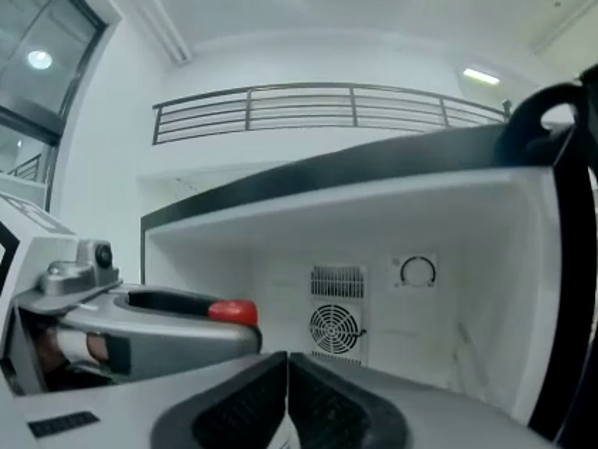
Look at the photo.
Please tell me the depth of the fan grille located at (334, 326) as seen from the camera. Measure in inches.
12.6
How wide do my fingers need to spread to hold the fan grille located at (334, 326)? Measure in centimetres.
8.2
